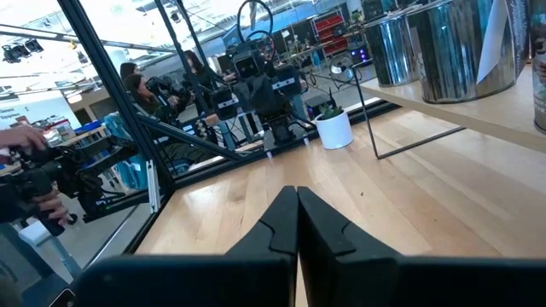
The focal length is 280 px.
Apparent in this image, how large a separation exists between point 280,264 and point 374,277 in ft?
0.059

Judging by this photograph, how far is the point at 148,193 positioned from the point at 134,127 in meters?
0.179

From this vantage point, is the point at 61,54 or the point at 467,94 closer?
the point at 467,94

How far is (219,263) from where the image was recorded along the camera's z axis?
3.4 centimetres

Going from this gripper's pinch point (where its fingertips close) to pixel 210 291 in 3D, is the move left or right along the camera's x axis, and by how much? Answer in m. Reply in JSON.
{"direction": "left", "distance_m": 0.018}

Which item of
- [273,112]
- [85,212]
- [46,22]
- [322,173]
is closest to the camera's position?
[322,173]

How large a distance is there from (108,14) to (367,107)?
493.8 cm

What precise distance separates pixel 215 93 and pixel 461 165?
0.463 m

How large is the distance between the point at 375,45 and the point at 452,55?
0.509ft

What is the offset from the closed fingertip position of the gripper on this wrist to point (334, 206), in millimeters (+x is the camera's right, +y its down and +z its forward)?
(89, 68, 327)

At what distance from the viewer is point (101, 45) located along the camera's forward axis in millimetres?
693

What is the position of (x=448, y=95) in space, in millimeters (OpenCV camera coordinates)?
(167, -54, 259)

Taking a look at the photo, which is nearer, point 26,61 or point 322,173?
point 322,173

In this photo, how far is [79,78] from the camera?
4009 millimetres

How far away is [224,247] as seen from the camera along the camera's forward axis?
1.458 feet

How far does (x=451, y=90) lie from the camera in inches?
10.04

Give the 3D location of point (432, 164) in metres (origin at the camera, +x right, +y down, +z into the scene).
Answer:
(0.258, 0.020, 0.443)

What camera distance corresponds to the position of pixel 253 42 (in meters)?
0.603

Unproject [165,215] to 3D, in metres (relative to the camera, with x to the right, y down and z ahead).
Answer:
(-0.253, 0.152, 0.658)

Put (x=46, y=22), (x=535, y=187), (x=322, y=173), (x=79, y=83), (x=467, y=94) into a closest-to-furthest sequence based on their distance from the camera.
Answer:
(x=467, y=94)
(x=535, y=187)
(x=322, y=173)
(x=46, y=22)
(x=79, y=83)

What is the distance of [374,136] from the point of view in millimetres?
631

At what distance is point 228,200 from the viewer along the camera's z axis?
603 mm

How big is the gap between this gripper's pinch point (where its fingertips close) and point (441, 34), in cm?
22.4

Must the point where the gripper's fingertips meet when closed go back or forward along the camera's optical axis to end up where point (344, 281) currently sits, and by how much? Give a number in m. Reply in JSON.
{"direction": "back", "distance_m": 0.054}

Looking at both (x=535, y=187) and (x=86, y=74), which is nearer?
(x=535, y=187)

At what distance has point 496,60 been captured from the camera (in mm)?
232

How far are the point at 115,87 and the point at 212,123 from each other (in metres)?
1.317
